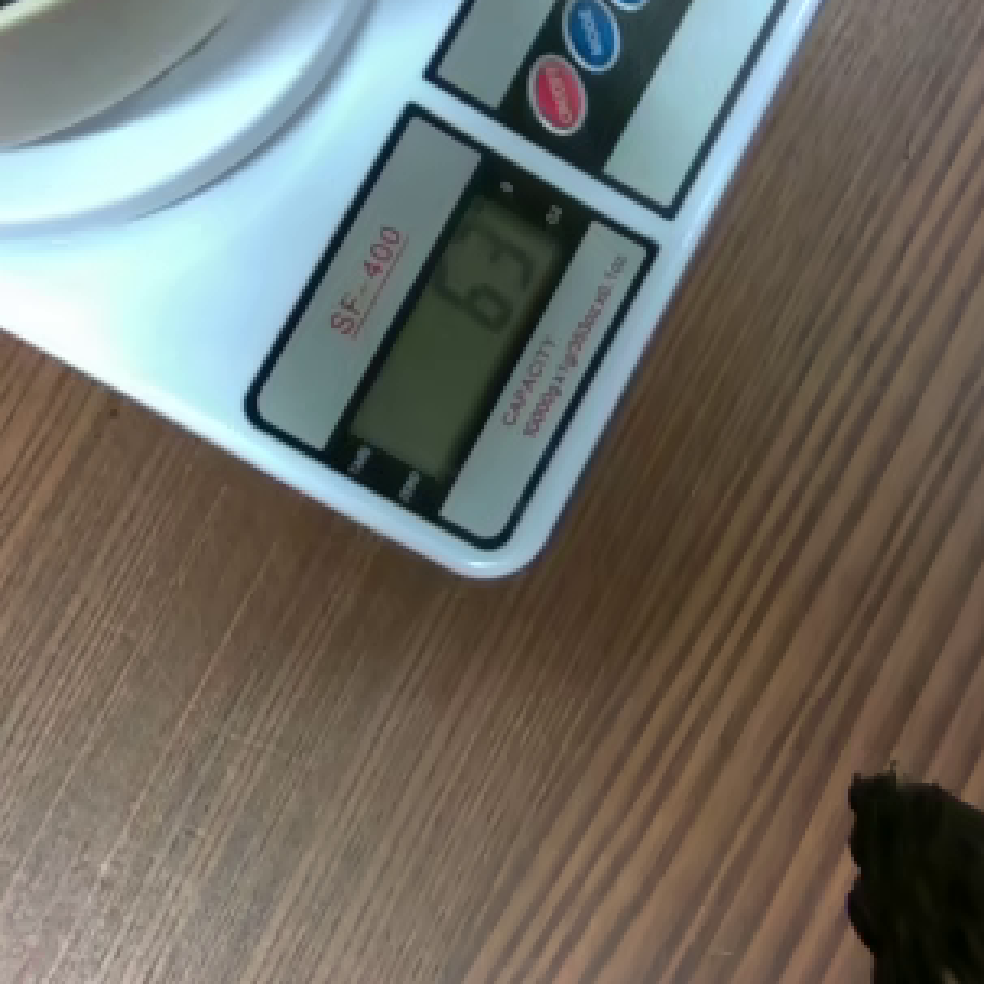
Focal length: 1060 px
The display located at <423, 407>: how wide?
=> 2.1cm
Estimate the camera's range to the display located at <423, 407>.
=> 19.7cm
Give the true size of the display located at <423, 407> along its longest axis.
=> 5.2cm
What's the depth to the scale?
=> 19.7cm
